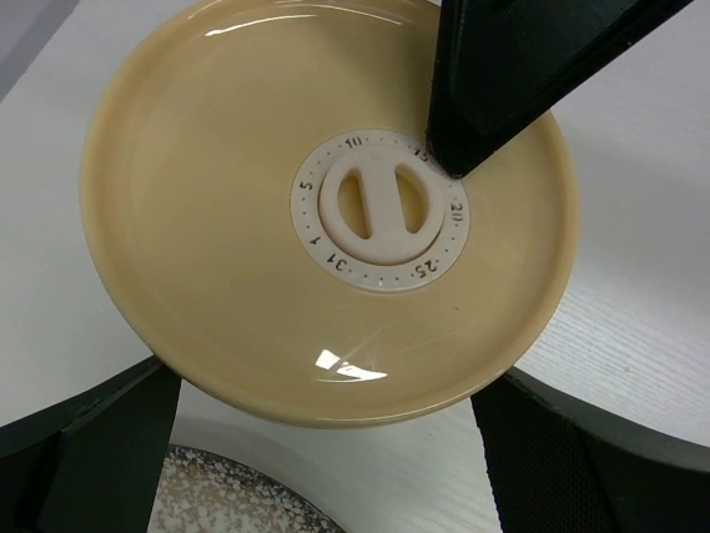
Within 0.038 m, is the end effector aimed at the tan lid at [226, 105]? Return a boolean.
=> false
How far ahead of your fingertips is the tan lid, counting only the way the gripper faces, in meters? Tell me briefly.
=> Around 0.028 m forward.
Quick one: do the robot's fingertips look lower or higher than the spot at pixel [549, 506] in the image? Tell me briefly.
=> The robot's fingertips are higher in the image.
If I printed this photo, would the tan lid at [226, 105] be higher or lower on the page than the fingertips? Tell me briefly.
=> In the photo, the tan lid at [226, 105] appears higher than the fingertips.
